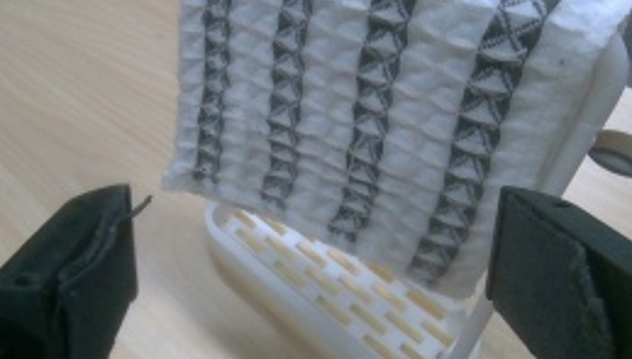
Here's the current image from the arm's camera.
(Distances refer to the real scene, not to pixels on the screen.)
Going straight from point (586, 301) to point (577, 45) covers 8cm.
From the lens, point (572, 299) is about 8cm away.
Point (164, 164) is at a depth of 36cm.
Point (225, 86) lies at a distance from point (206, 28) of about 2cm.
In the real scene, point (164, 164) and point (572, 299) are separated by 31cm, point to point.
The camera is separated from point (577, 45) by 13cm.
